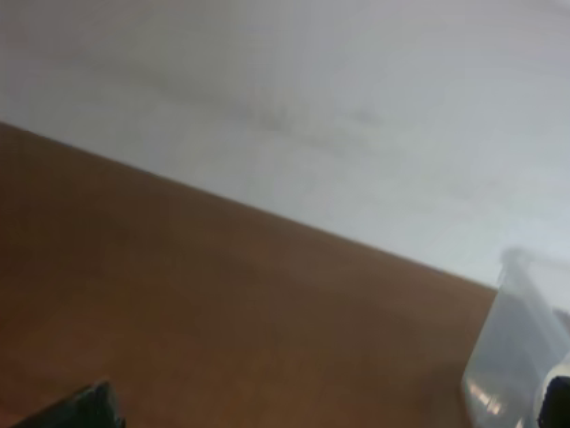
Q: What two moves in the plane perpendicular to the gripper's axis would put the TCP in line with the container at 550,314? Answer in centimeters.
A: 14.9 right, then 10.5 down
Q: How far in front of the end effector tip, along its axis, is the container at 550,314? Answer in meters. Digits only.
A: 0.184
